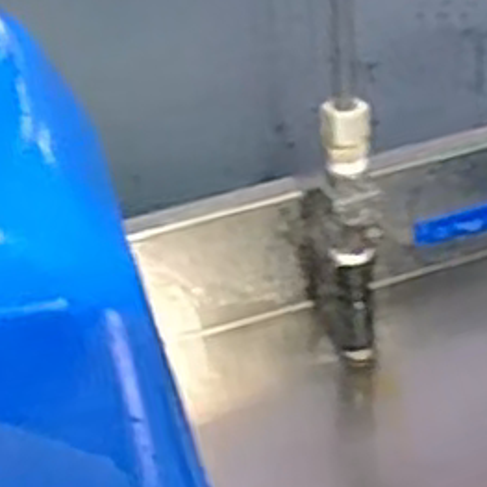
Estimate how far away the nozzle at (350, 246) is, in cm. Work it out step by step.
Endpoints: (345, 98), (358, 365)
True span: about 17.5 cm
Span in the image = sqrt((358 - 345)^2 + (365 - 98)^2) = 267 px
Focal length: about 1200 px
Depth = focal length * true span / span in the image = 1200 * 17.5 / 267 = 78.7 cm
